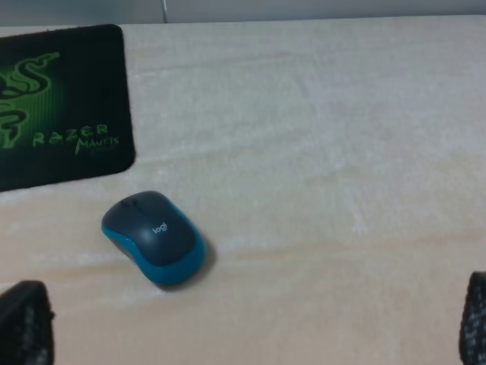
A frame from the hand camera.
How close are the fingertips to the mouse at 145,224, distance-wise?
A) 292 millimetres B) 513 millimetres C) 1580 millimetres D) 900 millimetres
A

